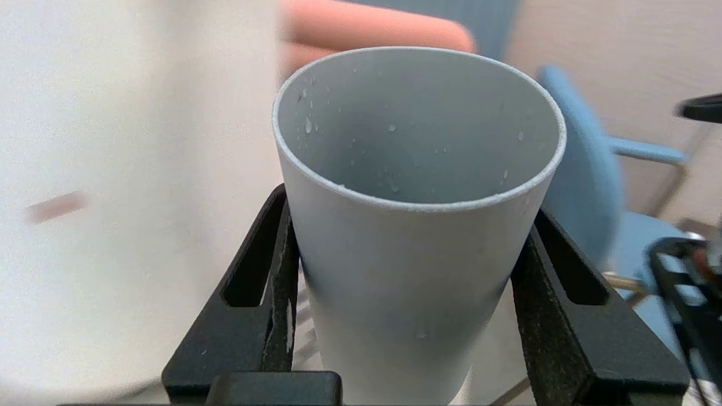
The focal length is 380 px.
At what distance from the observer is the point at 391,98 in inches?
5.37

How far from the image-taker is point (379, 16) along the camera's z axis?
0.940 meters

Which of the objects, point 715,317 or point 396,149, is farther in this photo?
point 715,317

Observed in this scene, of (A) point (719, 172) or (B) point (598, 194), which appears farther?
(A) point (719, 172)

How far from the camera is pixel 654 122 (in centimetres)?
102.6

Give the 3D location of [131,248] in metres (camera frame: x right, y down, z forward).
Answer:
(-0.105, 0.021, 0.177)

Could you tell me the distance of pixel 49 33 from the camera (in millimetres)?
124

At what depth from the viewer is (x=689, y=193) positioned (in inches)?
42.77

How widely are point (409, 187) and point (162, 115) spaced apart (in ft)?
0.339

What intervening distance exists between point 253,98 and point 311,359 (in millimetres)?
152

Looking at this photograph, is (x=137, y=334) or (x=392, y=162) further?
(x=137, y=334)

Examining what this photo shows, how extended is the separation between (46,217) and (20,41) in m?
0.070

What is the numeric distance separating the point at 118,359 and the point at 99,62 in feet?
0.534

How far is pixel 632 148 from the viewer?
40.36 inches

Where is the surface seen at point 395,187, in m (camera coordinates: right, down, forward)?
(0.014, -0.007, 0.157)

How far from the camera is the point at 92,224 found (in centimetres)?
16.4

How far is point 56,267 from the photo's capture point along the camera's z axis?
0.567ft
